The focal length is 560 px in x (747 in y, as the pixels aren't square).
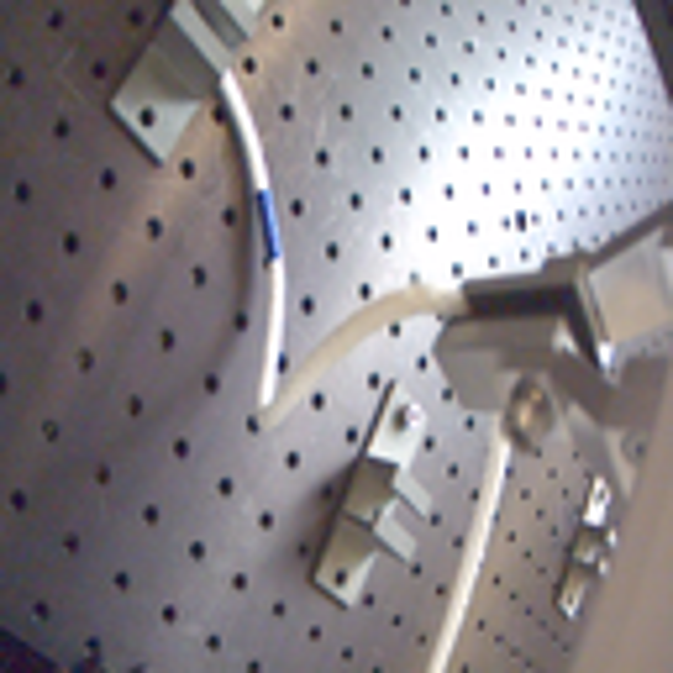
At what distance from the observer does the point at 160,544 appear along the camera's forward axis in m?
0.219

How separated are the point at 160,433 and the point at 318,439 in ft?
0.258

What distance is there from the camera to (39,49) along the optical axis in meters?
0.185

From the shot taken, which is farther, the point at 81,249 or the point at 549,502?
the point at 549,502

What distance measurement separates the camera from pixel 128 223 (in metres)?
0.210

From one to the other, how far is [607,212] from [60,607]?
0.451 metres

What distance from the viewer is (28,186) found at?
18.6cm

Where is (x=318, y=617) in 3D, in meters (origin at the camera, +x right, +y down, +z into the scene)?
(-0.012, 0.106, 0.267)

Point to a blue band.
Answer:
[270,228]

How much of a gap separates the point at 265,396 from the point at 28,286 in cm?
10.6

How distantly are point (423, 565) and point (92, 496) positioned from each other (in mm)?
189

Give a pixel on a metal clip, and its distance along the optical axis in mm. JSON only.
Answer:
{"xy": [181, 76], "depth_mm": 212}

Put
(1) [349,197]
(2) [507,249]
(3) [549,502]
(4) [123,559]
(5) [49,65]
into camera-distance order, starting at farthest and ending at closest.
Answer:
(3) [549,502] > (2) [507,249] > (1) [349,197] > (4) [123,559] > (5) [49,65]

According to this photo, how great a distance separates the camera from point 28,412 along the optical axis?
0.188m

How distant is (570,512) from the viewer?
0.406 meters

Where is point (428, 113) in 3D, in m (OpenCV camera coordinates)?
(0.050, -0.099, 0.307)

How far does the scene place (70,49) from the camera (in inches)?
7.57

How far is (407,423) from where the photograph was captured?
11.34 inches

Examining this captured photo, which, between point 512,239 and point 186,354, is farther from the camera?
point 512,239
